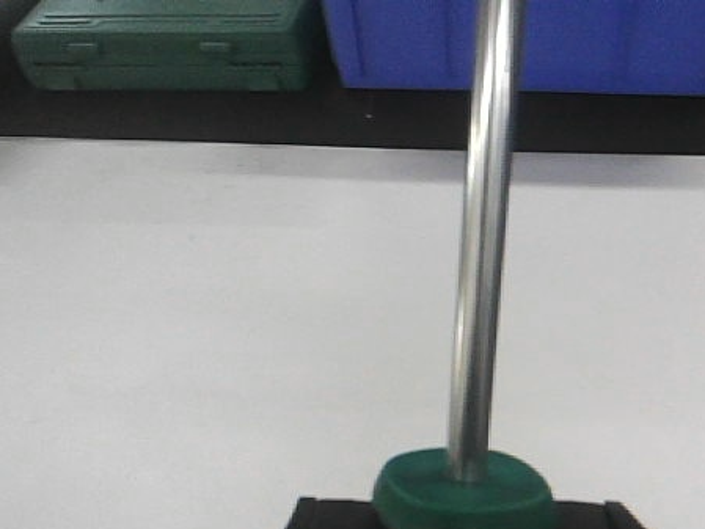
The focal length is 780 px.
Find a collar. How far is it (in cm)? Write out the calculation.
Position in the image: (463, 499)
Edge pixels: (372, 499), (553, 499)
Apparent size = 553 - 372 = 181 px
Physical size ≈ 2.3 cm
Depth = focal length * physical size / apparent size = 780 * 2.3 / 181 = 9.9 cm
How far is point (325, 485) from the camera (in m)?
0.590
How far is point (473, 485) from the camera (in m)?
0.097
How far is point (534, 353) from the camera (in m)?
0.676
